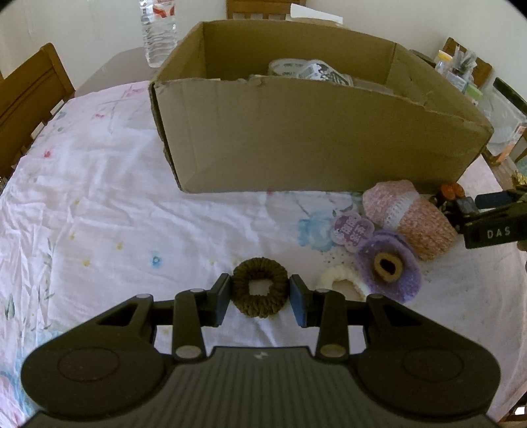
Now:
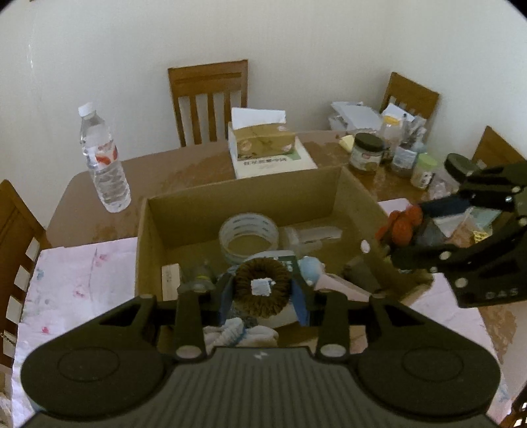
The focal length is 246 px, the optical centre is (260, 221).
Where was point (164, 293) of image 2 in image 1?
[199, 94]
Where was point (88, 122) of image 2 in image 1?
out of view
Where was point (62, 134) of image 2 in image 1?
[107, 38]
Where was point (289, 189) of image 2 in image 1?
[345, 46]
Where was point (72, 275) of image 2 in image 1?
[97, 106]
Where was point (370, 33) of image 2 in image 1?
out of view
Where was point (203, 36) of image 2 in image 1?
out of view
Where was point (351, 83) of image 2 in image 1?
[407, 36]
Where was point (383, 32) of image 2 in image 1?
out of view
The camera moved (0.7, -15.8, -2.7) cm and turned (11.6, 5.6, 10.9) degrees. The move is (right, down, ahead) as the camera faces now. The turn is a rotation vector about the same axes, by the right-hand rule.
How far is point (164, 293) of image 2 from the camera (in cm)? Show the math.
In image 1: (199, 94)
Lens distortion: too large to triangulate
Depth ~ 27.1 cm
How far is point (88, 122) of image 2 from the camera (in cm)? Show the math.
In image 1: out of view, so can't triangulate
Depth ~ 31.6 cm
